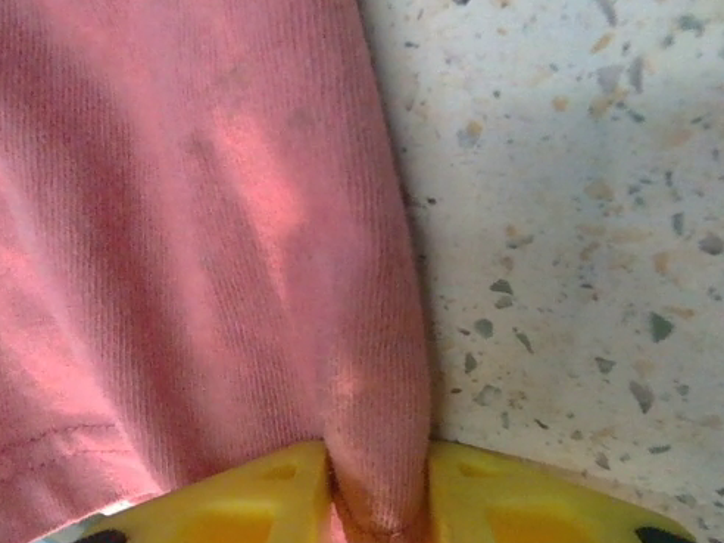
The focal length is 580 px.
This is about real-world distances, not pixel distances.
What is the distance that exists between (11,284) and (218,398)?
5.3 centimetres

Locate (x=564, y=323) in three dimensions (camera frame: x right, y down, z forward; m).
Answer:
(0.024, 0.006, 0.069)

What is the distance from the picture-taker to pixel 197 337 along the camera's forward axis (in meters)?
0.098

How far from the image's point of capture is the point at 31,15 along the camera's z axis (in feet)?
0.273

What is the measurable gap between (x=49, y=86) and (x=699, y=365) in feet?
0.315

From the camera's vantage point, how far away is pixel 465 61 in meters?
0.061

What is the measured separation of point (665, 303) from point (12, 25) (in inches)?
3.80

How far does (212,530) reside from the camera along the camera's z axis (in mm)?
74

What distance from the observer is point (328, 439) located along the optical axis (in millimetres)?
82

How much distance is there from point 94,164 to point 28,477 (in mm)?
75

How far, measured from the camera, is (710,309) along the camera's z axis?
0.060 m

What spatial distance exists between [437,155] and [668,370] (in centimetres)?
3.6

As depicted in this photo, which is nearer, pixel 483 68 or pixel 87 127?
pixel 483 68

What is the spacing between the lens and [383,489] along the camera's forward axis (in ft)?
0.262

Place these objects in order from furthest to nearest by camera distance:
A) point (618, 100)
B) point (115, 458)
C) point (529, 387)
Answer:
point (115, 458) > point (529, 387) > point (618, 100)

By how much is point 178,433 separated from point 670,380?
7.9 centimetres

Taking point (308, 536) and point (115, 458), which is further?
point (115, 458)

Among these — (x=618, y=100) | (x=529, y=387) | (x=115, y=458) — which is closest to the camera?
(x=618, y=100)

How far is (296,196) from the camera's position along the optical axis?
0.248 feet

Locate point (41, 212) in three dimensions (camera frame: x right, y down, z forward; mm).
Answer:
(-51, -9, 92)

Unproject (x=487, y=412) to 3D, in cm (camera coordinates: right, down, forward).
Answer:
(1.8, 2.0, 8.1)

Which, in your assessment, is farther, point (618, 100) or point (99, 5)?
point (99, 5)

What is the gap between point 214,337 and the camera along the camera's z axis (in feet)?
0.314
